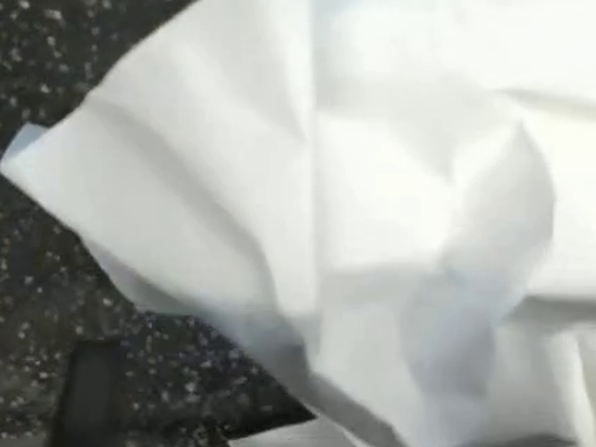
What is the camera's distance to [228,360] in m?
0.24

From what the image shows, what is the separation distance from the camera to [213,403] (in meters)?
0.25

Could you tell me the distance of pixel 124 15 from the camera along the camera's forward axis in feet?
0.66

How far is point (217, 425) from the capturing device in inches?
10.01

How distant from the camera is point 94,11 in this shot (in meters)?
0.20

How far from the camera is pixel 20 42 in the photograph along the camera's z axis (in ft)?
0.66

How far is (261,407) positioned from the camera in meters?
0.25
